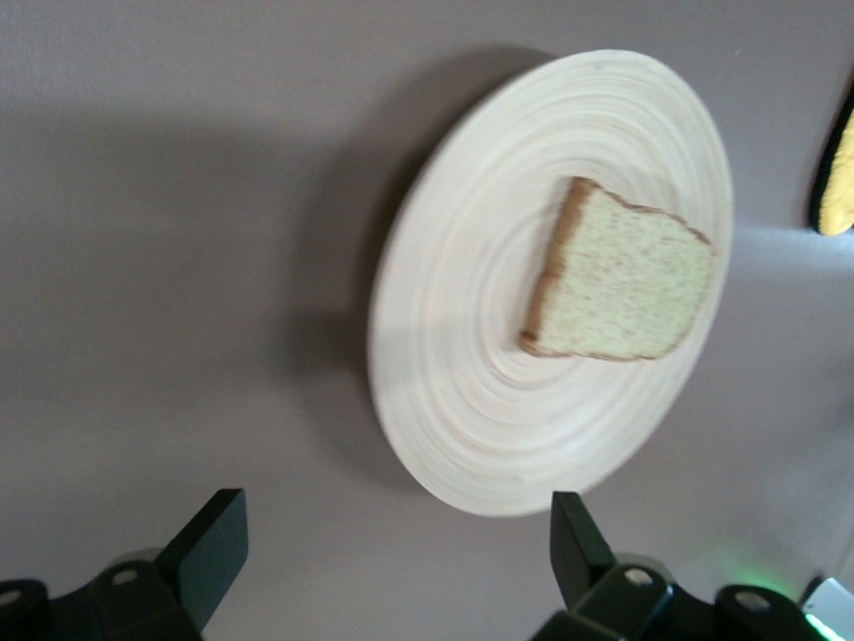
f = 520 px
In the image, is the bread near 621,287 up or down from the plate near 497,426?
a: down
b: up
b: up
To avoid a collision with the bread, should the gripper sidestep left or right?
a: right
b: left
b: left
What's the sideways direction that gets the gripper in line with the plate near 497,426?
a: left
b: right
b: right
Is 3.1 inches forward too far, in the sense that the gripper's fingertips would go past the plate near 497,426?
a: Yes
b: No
b: No
